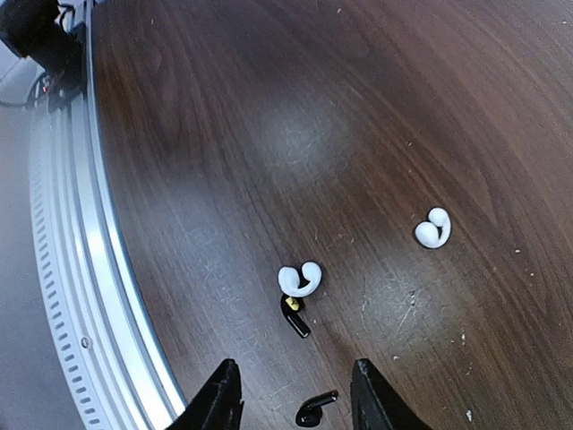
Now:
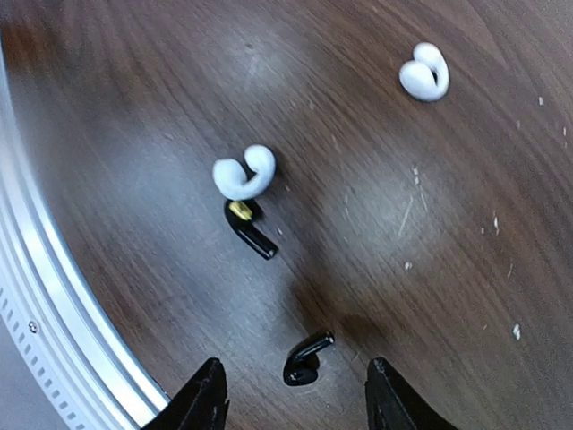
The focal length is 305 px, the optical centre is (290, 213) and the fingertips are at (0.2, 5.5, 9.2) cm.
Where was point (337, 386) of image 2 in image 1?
out of view
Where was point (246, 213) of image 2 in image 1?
[295, 306]
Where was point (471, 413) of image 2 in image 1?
out of view
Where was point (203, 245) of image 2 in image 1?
[258, 319]
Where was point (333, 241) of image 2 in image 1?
[348, 333]
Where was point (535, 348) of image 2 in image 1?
[483, 426]
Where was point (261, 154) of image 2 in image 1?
[313, 269]
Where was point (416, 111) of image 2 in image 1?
[422, 254]
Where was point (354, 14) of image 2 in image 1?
[394, 173]
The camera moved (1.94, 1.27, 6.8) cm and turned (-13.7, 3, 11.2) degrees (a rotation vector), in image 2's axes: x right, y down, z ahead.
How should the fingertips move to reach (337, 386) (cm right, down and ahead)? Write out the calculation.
Same point in image 1: out of view, so can't triangulate
Depth by eye ≈ 13.5 cm
Right of the camera ≈ 2.4 cm
Down from the camera ≈ 8.7 cm
From the fingertips = (right, down, depth) − fingertips = (2.4, 8.7, 13.5) − (0.2, 5.5, 9.2) = (2.2, 3.2, 4.3) cm
If I closed now, would that point be between the fingertips? no
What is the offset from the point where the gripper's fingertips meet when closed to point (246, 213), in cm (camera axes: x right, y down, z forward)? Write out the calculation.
Same point in image 1: (295, 306)
Lens distortion: small
Corrected for the turn = (295, 306) rotated by (13.7, -3, -11.2) degrees = (289, 230)
Parallax in x = 289 − 246 = 43 px
Pixels from centre = 289 − 290 = -1 px
Depth = (focal length × move right − pixels from centre × move ahead) ÷ parallax = (305 × 1.94 − (-1) × 6.8) ÷ 43 = (591.7 − (-6.8)) ÷ 43 = 598.5 ÷ 43 = 13.9 cm
Right of the camera = (x − centre x) × depth ÷ focal length = (246 − 290) × 13.9 ÷ 305 = -2.0 cm
Down from the camera = (y − centre y) × depth ÷ focal length = (213 − 213) × 13.9 ÷ 305 = 0.0 cm
From the fingertips = (right, down, depth) − fingertips = (-2.0, 0.0, 13.9) − (0.2, 5.5, 9.2) = (-2.2, -5.5, 4.7) cm
If I closed now, would that point be between the fingertips? no
